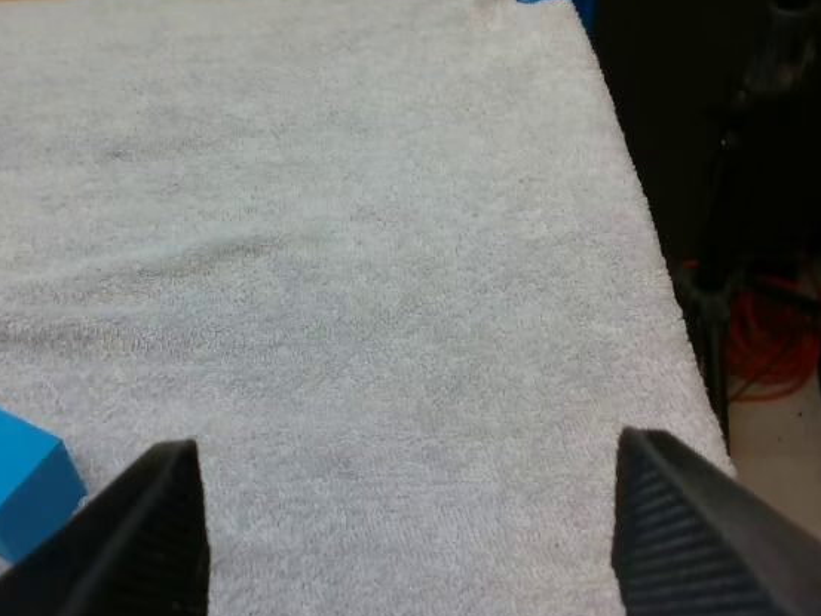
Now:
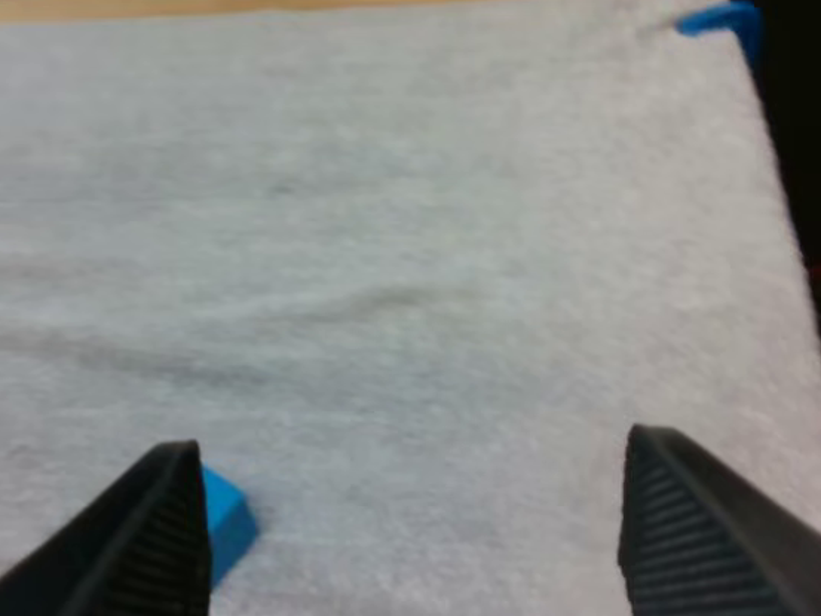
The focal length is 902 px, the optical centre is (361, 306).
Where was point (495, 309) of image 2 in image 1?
[343, 252]
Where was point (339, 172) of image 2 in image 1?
[177, 136]
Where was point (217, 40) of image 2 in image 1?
[47, 22]
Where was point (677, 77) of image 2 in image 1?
[516, 38]
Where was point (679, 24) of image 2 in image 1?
out of view
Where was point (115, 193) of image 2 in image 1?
out of view
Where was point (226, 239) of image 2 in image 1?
[53, 204]
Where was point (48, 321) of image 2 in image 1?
out of view
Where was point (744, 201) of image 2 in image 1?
[586, 140]
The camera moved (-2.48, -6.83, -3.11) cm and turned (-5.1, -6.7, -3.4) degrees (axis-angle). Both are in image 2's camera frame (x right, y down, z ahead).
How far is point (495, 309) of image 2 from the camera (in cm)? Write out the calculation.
In image 1: (343, 252)
Lens distortion: small
With the camera's turn undone = (343, 252) rotated by (5.1, 6.7, 3.4) degrees = (455, 172)
Shift in y = 172 − 309 = -137 px
Pixels from centre = 172 − 306 = -134 px
Depth = (focal length × move down − pixels from centre × move ahead) / shift = (902 × (-6.83) − (-134) × (-3.11)) / (-137) = (-6160.66 − 416.74) / (-137) = -6577.4 / (-137) = 48.0 cm
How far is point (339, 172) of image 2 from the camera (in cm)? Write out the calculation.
In image 1: (177, 136)
Lens distortion: small
With the camera's turn undone = (177, 136) rotated by (5.1, 6.7, 3.4) degrees = (295, 47)
Shift in y = 47 − 172 = -125 px
Pixels from centre = 47 − 306 = -259 px
Depth = (focal length × move down − pixels from centre × move ahead) / shift = (902 × (-6.83) − (-259) × (-3.11)) / (-125) = (-6160.66 − 805.49) / (-125) = -6966.15 / (-125) = 55.7 cm
